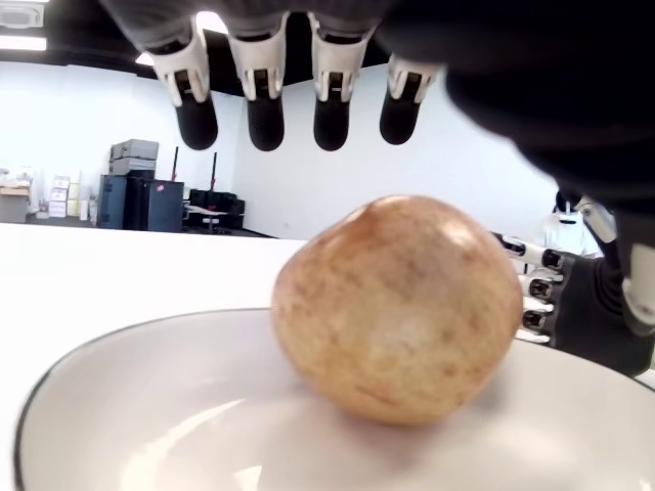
Q1. i need the depth for the spot at (560, 375)
(in cm) Round it.
A1. Maybe 14 centimetres.

Q2. I want the one farther from the camera, the spot at (294, 381) or the spot at (600, 295).
A2. Looks like the spot at (600, 295).

Q3. How far is the spot at (220, 373) from me, looking through this camera? (in cm) Round it.
A3. 13 centimetres from the camera.

